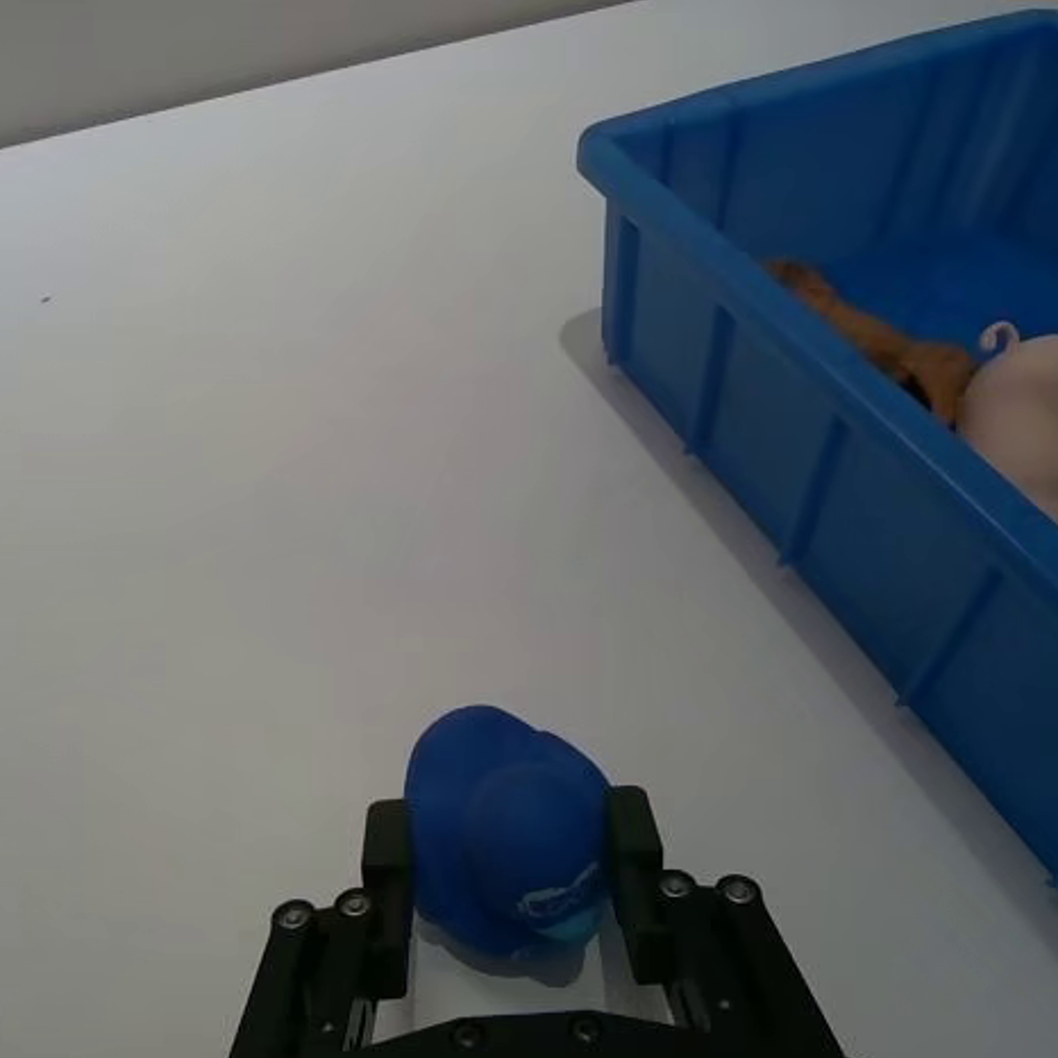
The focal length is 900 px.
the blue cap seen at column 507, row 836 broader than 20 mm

yes

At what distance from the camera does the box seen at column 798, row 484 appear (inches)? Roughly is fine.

Depth: 8 in.

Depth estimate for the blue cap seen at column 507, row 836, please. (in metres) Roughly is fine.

That's 0.15 m.

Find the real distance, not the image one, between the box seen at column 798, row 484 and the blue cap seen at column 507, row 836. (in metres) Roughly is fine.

Close to 0.12 m.

